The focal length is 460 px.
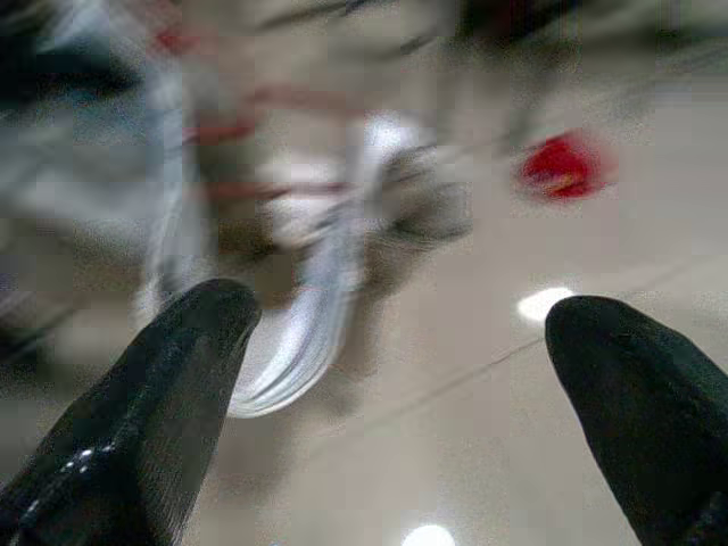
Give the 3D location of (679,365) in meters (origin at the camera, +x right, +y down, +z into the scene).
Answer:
(0.046, 0.014, 0.067)

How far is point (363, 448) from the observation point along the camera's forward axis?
0.871 meters

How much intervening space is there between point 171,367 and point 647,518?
0.077 m

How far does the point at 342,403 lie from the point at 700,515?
885 mm

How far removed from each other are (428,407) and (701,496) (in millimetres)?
873

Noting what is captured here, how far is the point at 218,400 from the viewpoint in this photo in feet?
0.266

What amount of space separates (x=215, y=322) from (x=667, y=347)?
0.075 meters

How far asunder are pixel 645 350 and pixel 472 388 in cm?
88.6

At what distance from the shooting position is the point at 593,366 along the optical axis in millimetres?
83

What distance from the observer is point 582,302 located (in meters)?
0.091

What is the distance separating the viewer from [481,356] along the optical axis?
0.945 metres

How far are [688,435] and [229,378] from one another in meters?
0.075

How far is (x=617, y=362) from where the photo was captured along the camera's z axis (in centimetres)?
7.6

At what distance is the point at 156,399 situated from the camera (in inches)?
2.43

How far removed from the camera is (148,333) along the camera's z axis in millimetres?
73

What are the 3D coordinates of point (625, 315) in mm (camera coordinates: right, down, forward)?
(47, 8, 82)

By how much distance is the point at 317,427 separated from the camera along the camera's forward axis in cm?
89.7

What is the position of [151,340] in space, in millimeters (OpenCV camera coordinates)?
(-33, 11, 71)
